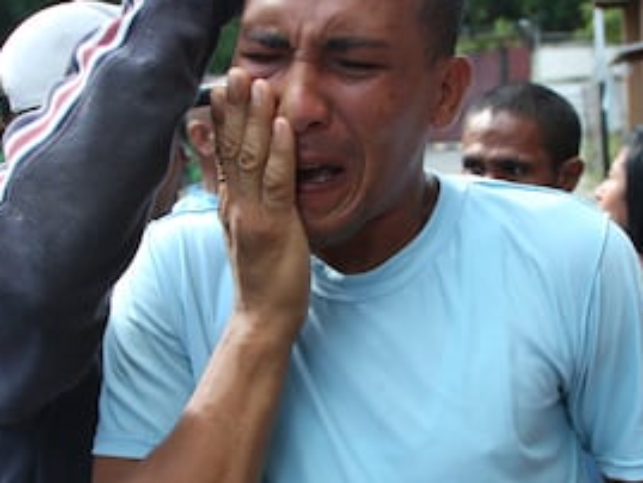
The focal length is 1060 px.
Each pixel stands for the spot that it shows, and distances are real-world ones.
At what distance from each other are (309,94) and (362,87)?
2.9 inches

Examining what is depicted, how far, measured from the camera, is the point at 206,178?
337 cm

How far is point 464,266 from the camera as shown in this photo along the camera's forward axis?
1.39 m

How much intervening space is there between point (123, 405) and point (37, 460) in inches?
6.0

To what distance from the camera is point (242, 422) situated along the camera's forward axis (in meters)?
1.23

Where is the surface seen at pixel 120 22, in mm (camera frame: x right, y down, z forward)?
(-232, -253, 1263)

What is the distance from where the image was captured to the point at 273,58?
137 centimetres

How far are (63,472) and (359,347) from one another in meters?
0.42

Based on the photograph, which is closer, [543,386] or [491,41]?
[543,386]

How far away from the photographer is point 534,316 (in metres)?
1.35

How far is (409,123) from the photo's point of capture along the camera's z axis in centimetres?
142

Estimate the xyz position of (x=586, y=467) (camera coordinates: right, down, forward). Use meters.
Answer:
(0.41, 0.35, 1.59)

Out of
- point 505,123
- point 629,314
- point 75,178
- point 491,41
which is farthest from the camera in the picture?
point 491,41

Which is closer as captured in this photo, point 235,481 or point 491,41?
point 235,481

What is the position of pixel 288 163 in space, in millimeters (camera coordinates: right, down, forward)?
(-38, -90, 1247)

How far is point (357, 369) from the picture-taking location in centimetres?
135

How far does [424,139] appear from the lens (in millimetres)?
1492

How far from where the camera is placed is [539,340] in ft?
4.38

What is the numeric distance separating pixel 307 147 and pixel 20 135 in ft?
1.12

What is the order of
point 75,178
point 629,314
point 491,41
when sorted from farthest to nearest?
point 491,41, point 629,314, point 75,178

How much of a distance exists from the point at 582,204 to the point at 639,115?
23.6 meters

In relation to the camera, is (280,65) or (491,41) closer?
(280,65)

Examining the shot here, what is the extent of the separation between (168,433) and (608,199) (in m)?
1.77
